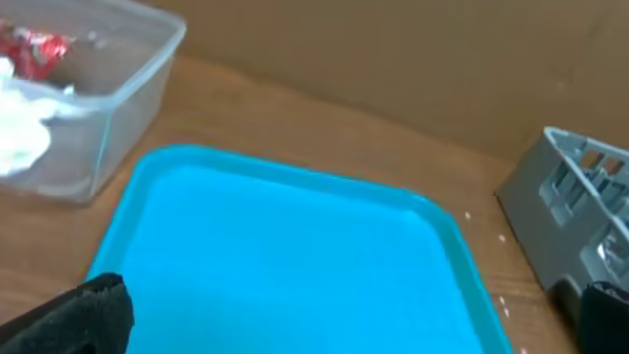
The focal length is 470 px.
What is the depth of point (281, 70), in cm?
63.2
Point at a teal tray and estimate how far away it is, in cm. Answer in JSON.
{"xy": [305, 285], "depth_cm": 35.3}
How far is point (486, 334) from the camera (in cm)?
36.8
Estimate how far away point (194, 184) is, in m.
0.407
